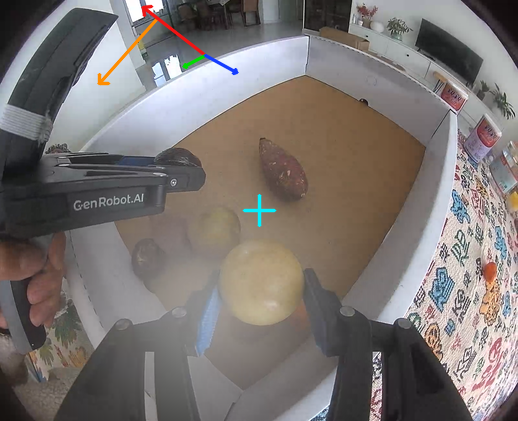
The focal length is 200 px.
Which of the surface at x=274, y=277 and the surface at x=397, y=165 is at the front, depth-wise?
The surface at x=274, y=277
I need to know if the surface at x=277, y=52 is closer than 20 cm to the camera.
No
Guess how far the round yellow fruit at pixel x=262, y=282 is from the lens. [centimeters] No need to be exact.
9 cm
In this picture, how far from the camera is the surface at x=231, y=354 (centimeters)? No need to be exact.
15 cm
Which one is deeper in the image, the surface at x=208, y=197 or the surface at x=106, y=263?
The surface at x=208, y=197
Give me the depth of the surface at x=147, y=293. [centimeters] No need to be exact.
17 cm
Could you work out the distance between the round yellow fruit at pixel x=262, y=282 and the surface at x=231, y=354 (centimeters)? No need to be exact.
12 cm
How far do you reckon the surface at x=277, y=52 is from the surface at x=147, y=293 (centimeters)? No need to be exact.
39 cm
